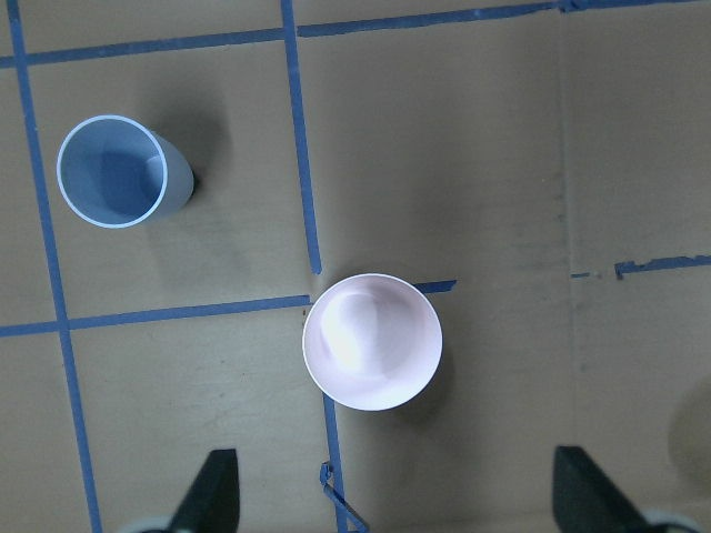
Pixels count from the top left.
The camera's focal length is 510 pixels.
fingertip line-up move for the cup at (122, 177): left 21.4 centimeters, up 10.6 centimeters
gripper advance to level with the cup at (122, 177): 29.1 centimeters
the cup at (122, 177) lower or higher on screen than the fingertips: higher
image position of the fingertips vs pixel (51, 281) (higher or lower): lower
